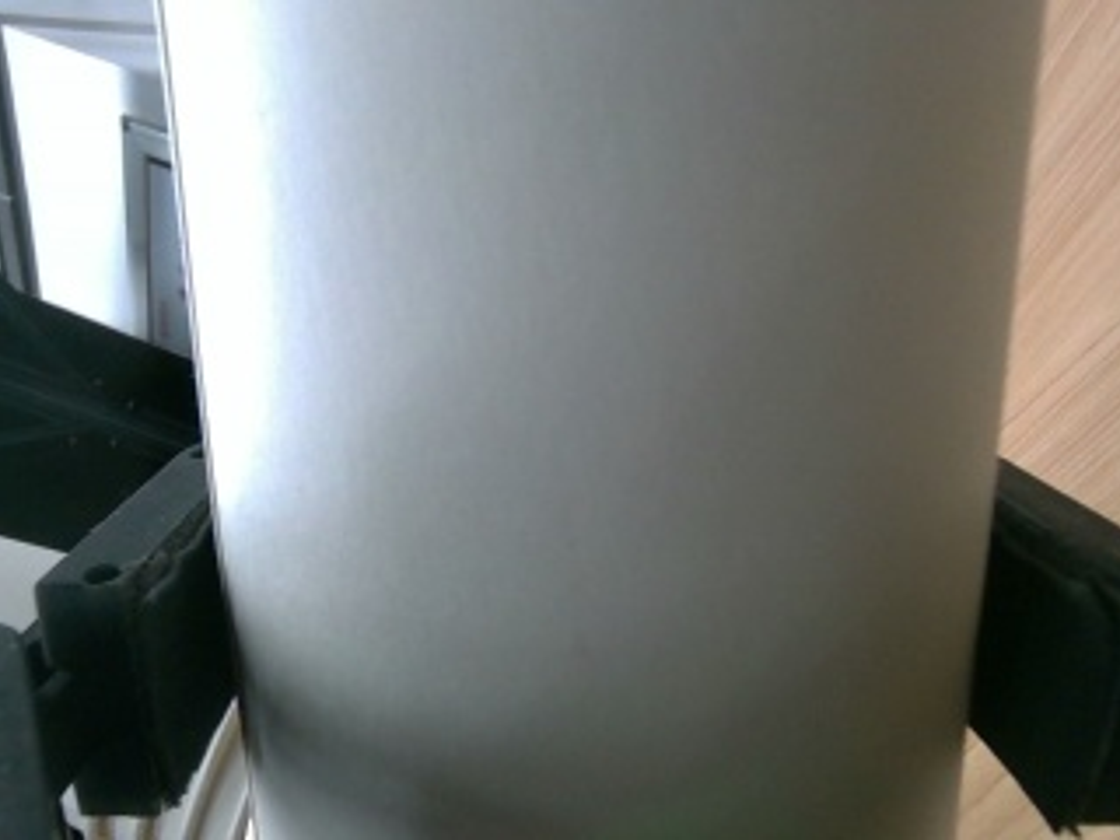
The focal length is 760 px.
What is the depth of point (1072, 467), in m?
0.220
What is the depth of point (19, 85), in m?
1.554
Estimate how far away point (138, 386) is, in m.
1.734
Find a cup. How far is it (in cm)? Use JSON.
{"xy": [610, 404], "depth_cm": 5.2}
